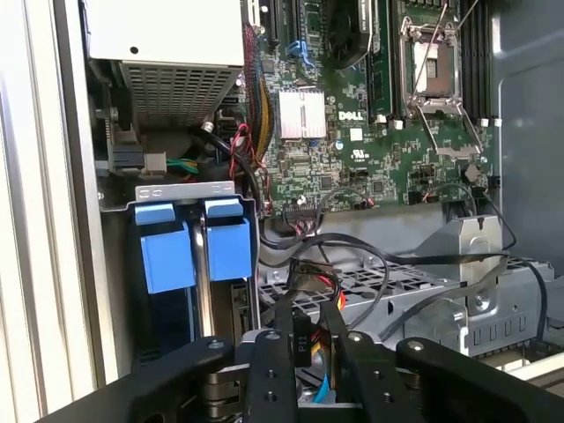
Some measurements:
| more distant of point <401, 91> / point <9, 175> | point <401, 91> |
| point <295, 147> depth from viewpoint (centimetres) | 32 |
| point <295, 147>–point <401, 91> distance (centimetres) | 13 |
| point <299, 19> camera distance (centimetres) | 31 |
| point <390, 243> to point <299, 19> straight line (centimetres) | 24 |
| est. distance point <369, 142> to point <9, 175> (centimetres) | 30 |
